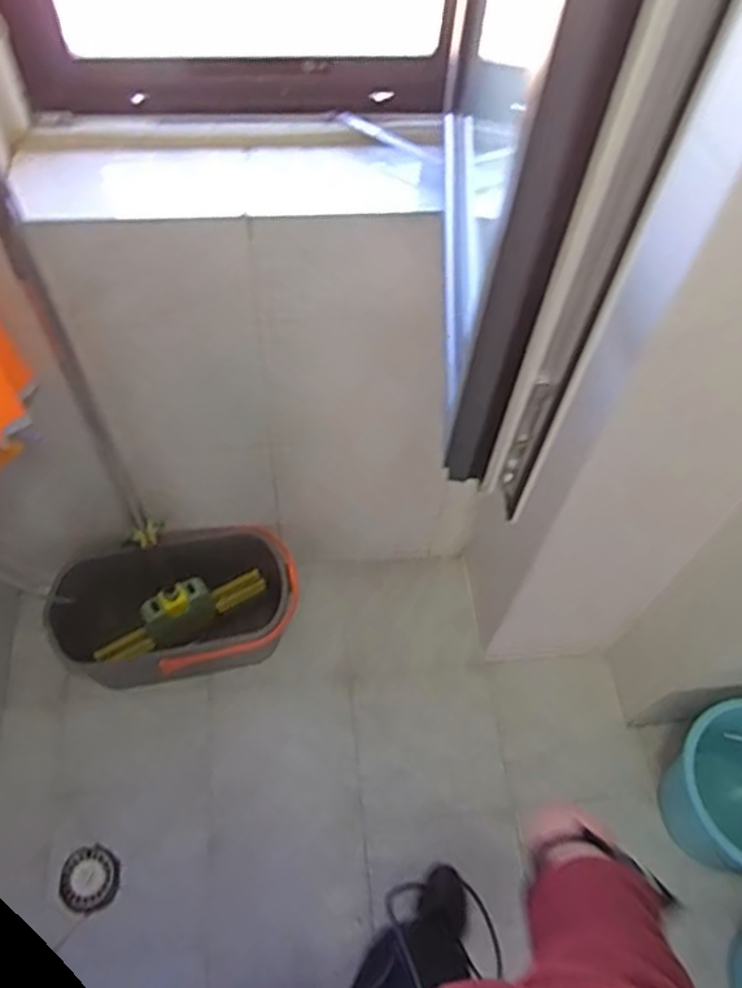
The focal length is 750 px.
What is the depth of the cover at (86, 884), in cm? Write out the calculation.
Edge pixels: (89, 845), (89, 915)
Physical span: about 12.6 cm
Span in the image = 915 - 845 = 70 px
Depth = focal length * physical span / span in the image = 750 * 12.6 / 70 = 135.0 cm
